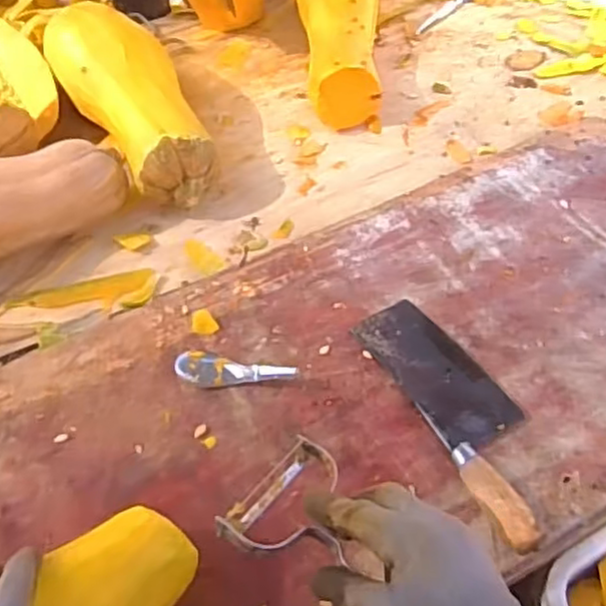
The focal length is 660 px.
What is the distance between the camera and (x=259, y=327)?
27.05 inches

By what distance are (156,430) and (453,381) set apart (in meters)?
0.281

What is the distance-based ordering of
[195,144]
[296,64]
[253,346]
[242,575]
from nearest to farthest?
1. [242,575]
2. [253,346]
3. [195,144]
4. [296,64]

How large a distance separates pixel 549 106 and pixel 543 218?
0.232m

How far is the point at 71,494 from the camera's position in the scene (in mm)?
586

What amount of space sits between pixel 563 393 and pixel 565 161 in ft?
1.093

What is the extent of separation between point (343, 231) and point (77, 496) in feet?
1.272

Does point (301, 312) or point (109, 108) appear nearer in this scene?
point (301, 312)

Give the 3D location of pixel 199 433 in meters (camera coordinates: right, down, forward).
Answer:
(-0.093, 0.119, 0.615)

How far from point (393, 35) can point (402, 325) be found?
560 mm

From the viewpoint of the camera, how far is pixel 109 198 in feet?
2.598

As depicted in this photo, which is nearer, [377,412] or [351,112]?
[377,412]

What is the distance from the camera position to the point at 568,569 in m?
0.541

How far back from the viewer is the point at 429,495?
572 mm

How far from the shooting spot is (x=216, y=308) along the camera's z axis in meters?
0.702

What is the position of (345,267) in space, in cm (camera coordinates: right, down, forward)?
(4.7, -3.9, 72.6)

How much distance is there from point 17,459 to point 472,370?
428 mm

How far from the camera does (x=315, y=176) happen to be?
84.2 centimetres

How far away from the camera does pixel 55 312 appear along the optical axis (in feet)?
2.415

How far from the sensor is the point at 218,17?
1.043 m

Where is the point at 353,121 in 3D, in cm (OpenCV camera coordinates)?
(6.8, -24.5, 88.2)

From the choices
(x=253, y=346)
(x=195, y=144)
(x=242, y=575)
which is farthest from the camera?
(x=195, y=144)

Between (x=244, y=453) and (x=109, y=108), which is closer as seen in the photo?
(x=244, y=453)
